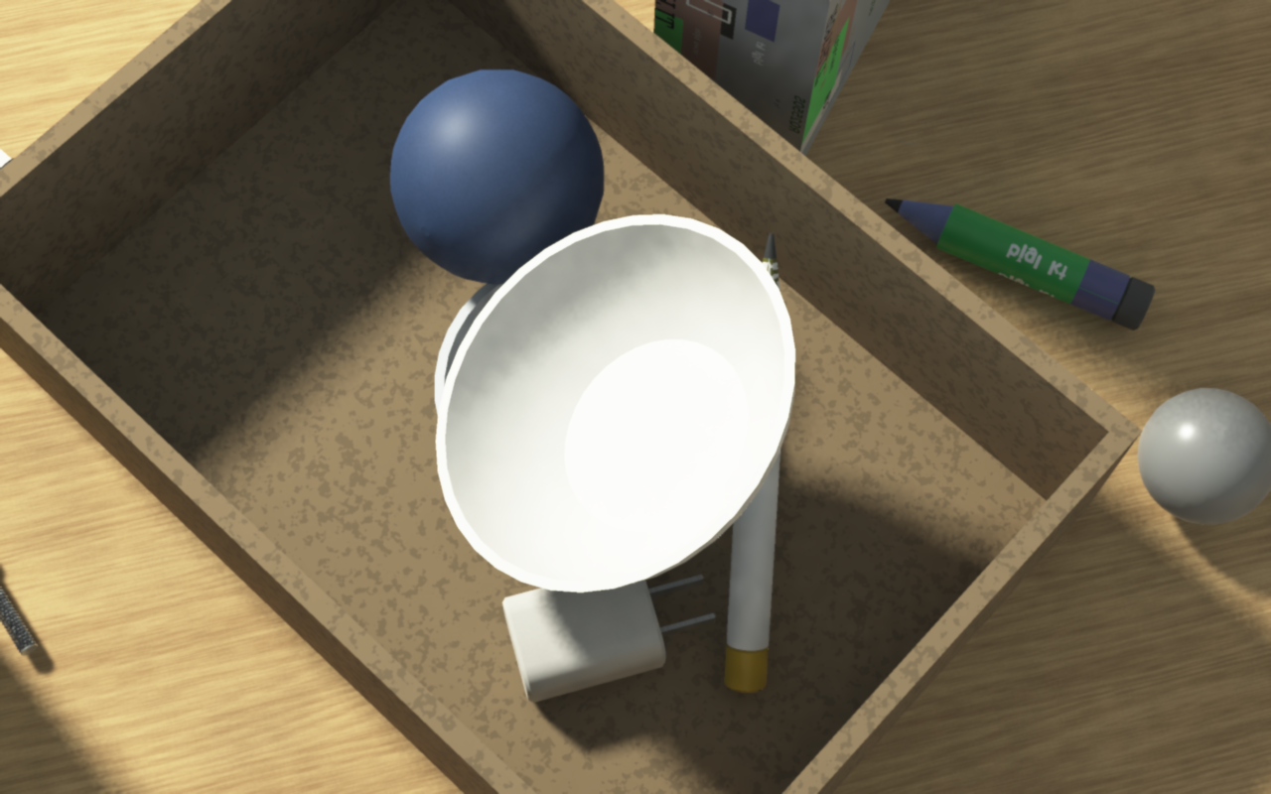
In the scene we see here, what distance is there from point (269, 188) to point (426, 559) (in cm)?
14.2

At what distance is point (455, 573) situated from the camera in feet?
2.10

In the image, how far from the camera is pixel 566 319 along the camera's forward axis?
2.038 ft

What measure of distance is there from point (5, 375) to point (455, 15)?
19.6 centimetres

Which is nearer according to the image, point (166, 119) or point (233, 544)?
point (233, 544)

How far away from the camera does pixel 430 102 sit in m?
0.62

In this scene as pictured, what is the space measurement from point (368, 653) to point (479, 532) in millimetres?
51

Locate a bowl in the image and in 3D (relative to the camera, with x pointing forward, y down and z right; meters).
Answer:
[617,404], at (0.615, 0.002, -0.006)

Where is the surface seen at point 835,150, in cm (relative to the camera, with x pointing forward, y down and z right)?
(70.1, -8.5, 6.9)

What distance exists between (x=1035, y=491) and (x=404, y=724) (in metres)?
0.21

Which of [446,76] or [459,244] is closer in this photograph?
[459,244]

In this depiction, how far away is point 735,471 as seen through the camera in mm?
586

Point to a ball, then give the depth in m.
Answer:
(1206, 456), 0.620 m

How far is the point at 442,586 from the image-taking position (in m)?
0.64

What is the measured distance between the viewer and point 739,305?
1.948 feet

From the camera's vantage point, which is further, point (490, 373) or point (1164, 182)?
point (1164, 182)

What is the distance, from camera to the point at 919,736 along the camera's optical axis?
2.061 ft

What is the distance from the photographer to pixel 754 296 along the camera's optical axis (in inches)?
23.00

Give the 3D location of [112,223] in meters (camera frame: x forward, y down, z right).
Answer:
(0.668, -0.057, -0.171)
